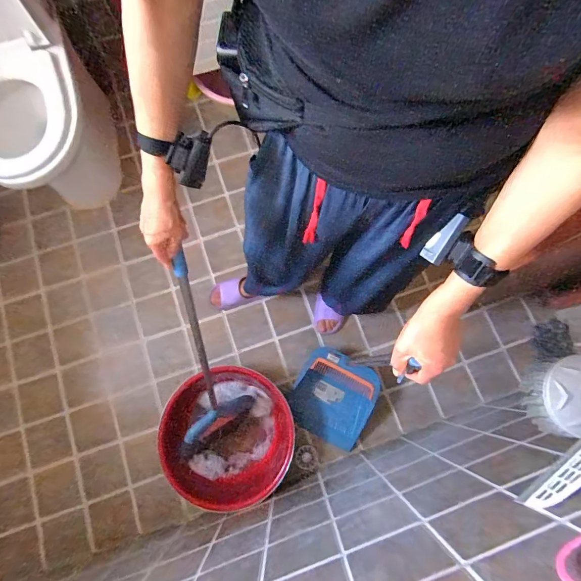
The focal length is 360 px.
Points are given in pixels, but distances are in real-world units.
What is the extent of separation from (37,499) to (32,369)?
1.338 ft

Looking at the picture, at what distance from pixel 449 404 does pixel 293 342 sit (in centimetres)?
56.0

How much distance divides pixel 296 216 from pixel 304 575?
1.859 feet

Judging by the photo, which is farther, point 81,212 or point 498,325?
point 81,212

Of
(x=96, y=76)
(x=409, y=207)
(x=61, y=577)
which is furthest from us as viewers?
(x=96, y=76)

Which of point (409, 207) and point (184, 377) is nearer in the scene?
point (409, 207)

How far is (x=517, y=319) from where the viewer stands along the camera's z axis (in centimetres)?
119.9

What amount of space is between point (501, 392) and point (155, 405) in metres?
1.122

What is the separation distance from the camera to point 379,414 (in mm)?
1112

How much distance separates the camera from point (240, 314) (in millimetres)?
1245

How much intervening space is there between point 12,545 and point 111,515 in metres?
0.289

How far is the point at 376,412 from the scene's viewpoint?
1.096m

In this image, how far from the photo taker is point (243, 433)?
44.76 inches

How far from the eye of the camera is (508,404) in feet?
3.522

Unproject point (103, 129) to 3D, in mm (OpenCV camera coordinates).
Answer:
(-722, -624, 1378)

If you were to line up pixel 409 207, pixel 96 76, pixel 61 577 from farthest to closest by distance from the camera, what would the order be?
1. pixel 96 76
2. pixel 61 577
3. pixel 409 207

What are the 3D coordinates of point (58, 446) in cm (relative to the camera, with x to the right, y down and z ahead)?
(-74.4, 50.1, 114.2)

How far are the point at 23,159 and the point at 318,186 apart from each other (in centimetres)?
92.7

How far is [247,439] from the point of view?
1.126m

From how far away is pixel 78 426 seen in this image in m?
1.131

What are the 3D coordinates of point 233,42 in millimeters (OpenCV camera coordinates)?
(-59, -260, 373)

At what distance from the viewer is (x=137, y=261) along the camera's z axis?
1.257 meters

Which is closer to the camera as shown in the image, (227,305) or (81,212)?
(227,305)
